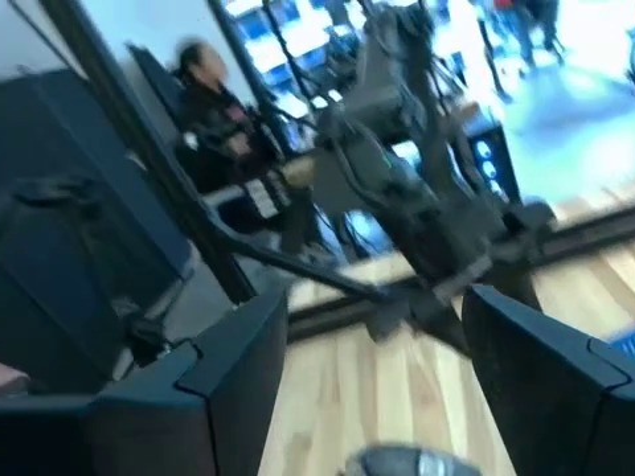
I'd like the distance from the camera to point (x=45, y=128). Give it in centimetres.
Estimated at 268.1 centimetres.
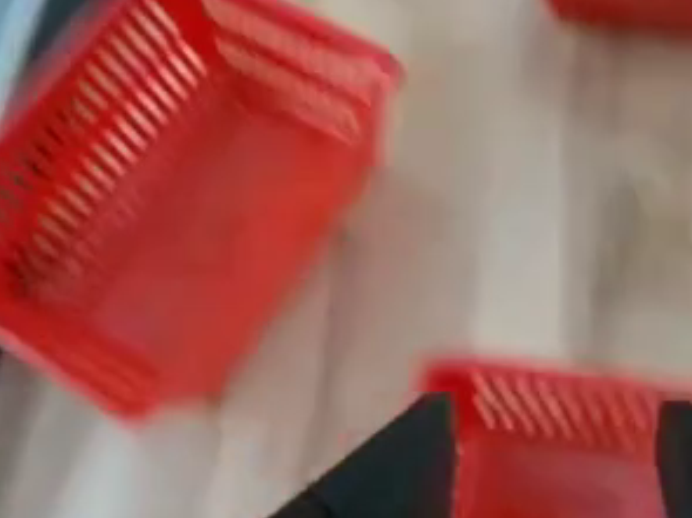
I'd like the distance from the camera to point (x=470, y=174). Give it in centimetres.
Estimated at 32.0 centimetres.
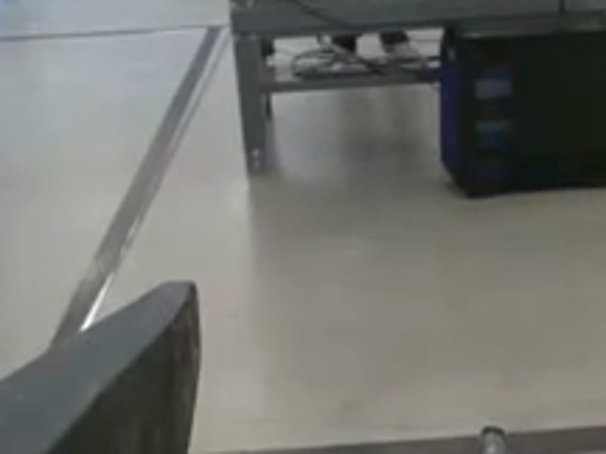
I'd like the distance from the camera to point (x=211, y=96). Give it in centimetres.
Estimated at 308.9 centimetres.
